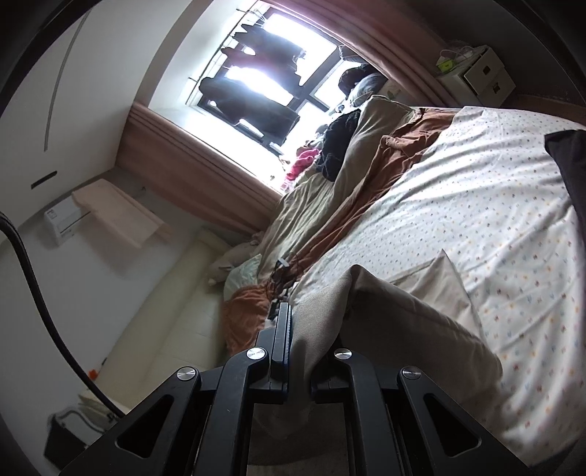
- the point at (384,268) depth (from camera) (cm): 53
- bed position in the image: (476,190)
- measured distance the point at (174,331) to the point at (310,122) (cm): 234
